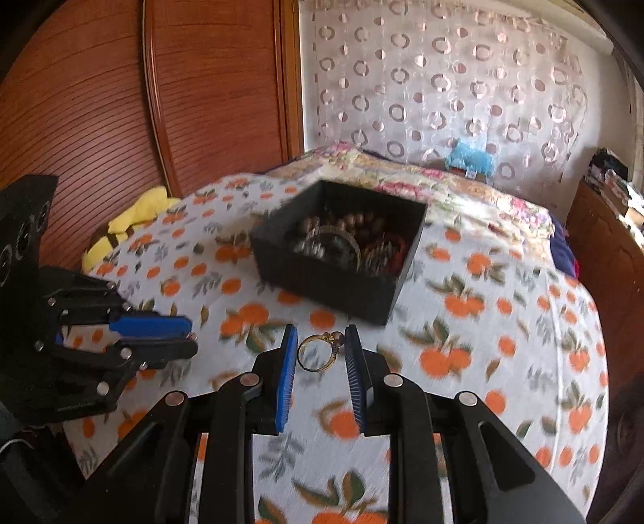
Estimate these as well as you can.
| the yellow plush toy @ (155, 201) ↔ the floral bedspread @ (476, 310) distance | 0.735 meters. |
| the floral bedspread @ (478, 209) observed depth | 0.923 meters. |
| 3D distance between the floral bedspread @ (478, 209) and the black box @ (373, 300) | 1.046 meters. |
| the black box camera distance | 0.176 meters. |
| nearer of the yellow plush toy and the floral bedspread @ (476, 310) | The floral bedspread. |
